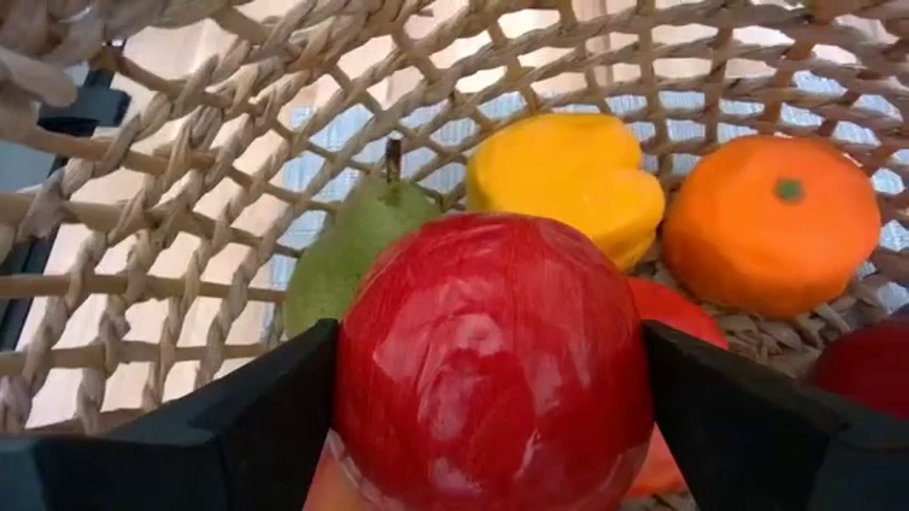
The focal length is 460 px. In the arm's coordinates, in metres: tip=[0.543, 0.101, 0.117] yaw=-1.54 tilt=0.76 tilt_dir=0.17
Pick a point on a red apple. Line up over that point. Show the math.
Red apple: at (489, 355)
Going straight down, the gripper lands at: (495, 336)
Offset right in the image ~ 0.000 m
Offset up in the image ~ -0.009 m
Image right, in the arm's axes = (cos(yaw), sin(yaw)) = (cos(-1.54), sin(-1.54)) = (0.031, -1.000)
Image up, in the arm's axes = (-sin(yaw), cos(yaw)) = (1.000, 0.031)
Move = offset right * image right + offset up * image up = 0.000 * (0.031, -1.000) + (-0.009) * (1.000, 0.031) = (-0.009, 0.000) m
New position = tip + move = (0.543, 0.101) + (-0.009, 0.000) = (0.534, 0.101) m
Length of the move = sqrt((-0.009)**2 + 0.000**2) = 0.009 m
Lined up before moving (within 0.02 m)? 0.009 < 0.02, so yes
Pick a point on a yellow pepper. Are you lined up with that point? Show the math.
Yellow pepper: at (568, 171)
Going straight down, the gripper lands at: (495, 336)
Offset right in the image ~ 0.028 m
Offset up in the image ~ 0.073 m
Image right, in the arm's axes = (cos(yaw), sin(yaw)) = (cos(-1.54), sin(-1.54)) = (0.031, -1.000)
Image up, in the arm's axes = (-sin(yaw), cos(yaw)) = (1.000, 0.031)
Move = offset right * image right + offset up * image up = 0.028 * (0.031, -1.000) + 0.073 * (1.000, 0.031) = (0.074, -0.026) m
New position = tip + move = (0.543, 0.101) + (0.074, -0.026) = (0.617, 0.075) m
Length of the move = sqrt(0.074**2 + (-0.026)**2) = 0.078 m
Lined up (within 0.02 m)? 0.078 >= 0.02, so no
